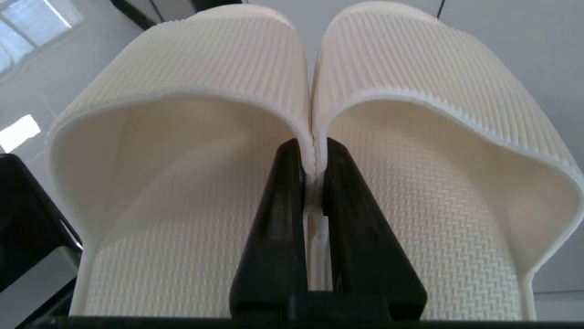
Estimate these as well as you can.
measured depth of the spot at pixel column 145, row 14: 32.2 in
